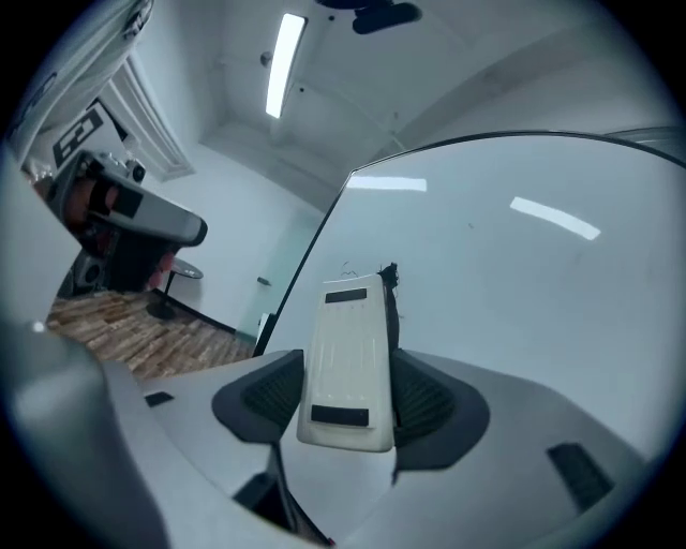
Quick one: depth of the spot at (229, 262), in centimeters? Around 204.9cm.
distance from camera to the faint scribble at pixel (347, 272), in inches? Around 13.2in.
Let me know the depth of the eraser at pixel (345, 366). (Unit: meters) Around 0.084m.
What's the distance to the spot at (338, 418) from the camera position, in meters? Around 0.067m.
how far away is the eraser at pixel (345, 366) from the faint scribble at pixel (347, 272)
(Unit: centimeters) Around 25.7cm.
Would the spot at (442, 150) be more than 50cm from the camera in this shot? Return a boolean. False
